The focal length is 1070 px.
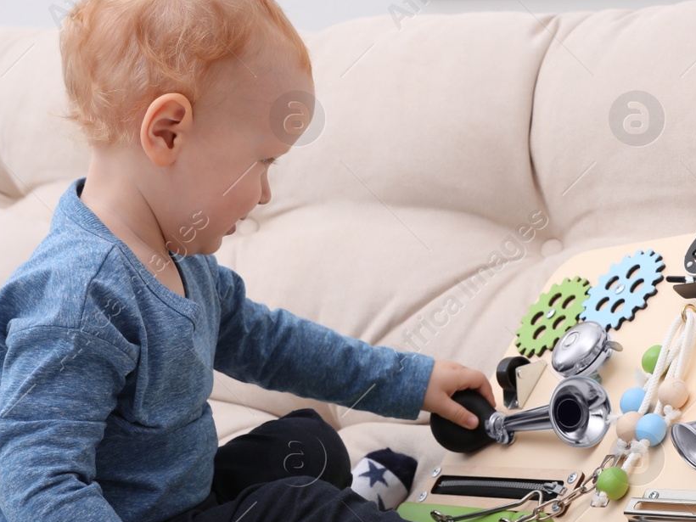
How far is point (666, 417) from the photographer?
89 centimetres

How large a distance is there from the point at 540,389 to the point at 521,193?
1.09 ft

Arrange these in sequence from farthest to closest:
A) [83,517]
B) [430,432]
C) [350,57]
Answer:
[350,57]
[430,432]
[83,517]

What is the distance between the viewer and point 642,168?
1180 millimetres

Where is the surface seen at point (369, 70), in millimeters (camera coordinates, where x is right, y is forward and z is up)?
(29, 1417, 249)

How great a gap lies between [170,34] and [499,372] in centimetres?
44

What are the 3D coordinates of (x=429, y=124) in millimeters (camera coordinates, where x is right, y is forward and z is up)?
(101, 1330, 169)

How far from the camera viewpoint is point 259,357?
1131mm

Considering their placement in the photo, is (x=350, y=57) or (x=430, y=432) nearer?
(x=430, y=432)

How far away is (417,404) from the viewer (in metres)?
1.09

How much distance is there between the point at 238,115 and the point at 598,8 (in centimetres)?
84

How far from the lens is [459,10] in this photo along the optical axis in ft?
5.65

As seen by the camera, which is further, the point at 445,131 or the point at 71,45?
the point at 445,131

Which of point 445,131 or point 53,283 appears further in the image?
point 445,131

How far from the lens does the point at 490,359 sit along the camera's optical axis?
120 centimetres

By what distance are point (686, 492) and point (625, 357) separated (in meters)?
0.20

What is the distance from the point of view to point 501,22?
4.48ft

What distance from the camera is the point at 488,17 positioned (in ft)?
4.56

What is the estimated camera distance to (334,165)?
1.41m

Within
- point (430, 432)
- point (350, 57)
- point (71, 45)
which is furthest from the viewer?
point (350, 57)

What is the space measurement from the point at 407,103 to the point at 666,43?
12.9 inches

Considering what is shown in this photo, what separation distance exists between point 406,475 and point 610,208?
395mm

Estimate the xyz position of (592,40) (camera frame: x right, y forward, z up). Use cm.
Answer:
(30, 128, 27)
